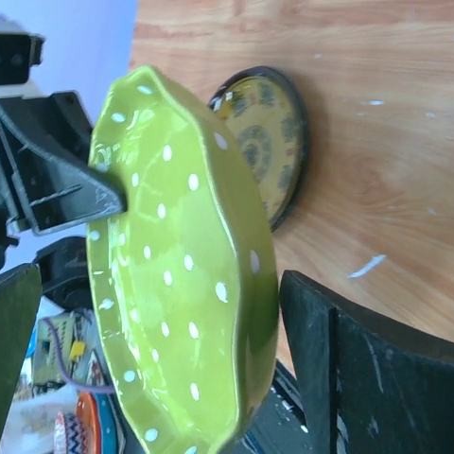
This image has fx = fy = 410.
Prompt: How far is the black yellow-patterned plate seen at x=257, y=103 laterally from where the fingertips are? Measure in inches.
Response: right 3.0 inches

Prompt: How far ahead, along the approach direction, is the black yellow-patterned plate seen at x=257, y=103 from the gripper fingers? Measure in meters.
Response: about 0.222 meters

